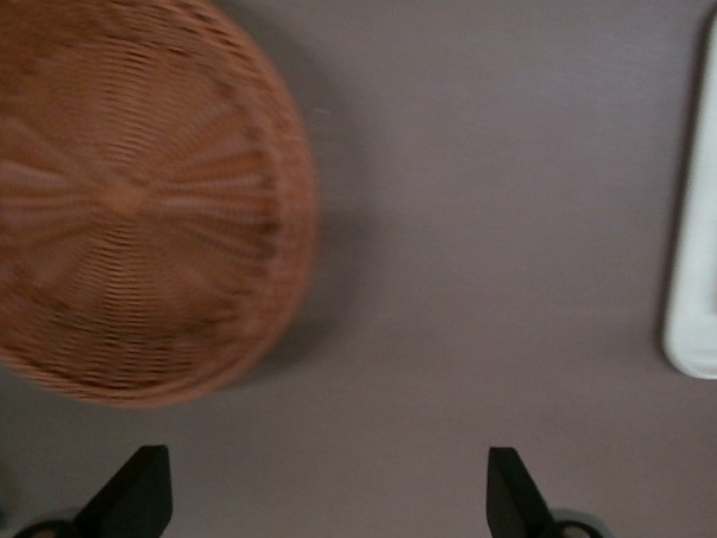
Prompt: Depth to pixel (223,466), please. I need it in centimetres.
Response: approximately 45.9 cm

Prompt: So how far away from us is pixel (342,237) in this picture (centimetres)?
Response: approximately 39.9 cm

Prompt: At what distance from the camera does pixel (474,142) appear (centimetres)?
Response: approximately 37.4 cm

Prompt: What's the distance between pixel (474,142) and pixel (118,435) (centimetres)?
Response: approximately 38.0 cm

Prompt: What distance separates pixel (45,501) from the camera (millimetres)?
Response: approximately 491 mm

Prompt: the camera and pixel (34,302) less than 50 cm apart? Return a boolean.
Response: true

